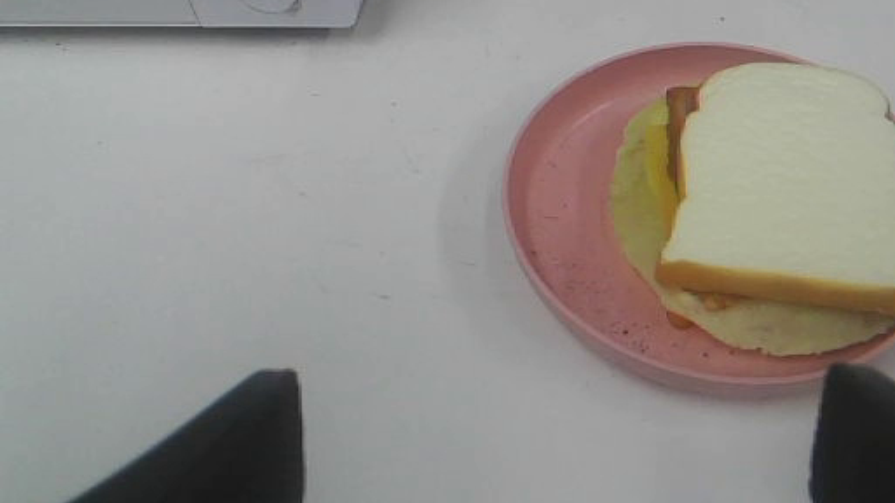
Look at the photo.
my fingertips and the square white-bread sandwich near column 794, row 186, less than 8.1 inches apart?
No.
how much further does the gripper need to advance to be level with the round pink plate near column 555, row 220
It's 12.1 inches.
